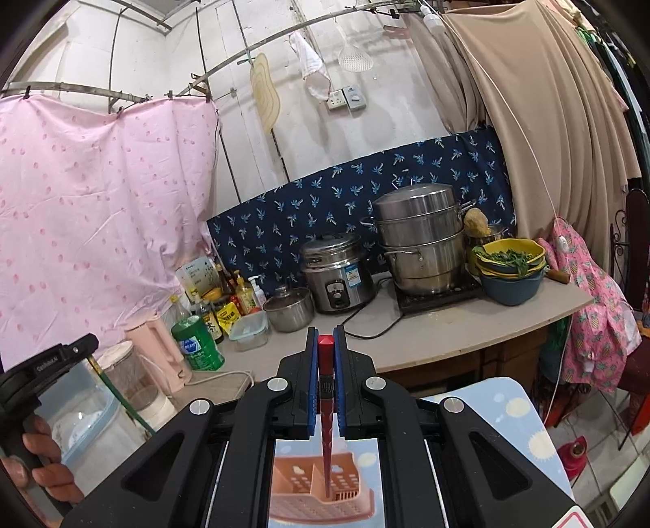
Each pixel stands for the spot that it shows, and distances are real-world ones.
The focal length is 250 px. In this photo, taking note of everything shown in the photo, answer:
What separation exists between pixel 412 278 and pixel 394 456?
73.6 cm

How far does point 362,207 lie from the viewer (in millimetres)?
1031

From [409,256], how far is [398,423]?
2.272ft

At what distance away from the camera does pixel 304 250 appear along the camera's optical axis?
89.7 cm

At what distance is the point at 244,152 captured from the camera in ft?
3.73

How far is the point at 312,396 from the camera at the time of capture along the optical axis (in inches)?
2.97

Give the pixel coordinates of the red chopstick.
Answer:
[326, 423]

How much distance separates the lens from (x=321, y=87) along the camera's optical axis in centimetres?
78.7

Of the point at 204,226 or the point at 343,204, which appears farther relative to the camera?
the point at 204,226

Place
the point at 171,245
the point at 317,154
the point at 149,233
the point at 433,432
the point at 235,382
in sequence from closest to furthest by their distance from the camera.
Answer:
the point at 433,432 → the point at 235,382 → the point at 149,233 → the point at 171,245 → the point at 317,154

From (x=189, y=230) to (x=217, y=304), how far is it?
378 millimetres

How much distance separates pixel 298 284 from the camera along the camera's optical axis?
4.119ft

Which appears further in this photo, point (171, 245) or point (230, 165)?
point (230, 165)

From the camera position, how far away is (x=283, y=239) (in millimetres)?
1160

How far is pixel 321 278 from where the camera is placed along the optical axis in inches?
34.23

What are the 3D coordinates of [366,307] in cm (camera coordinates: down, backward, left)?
(12.4, -90.7, -14.5)

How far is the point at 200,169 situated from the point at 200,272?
0.51m

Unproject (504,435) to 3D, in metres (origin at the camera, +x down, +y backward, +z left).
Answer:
(0.287, -0.290, -0.315)
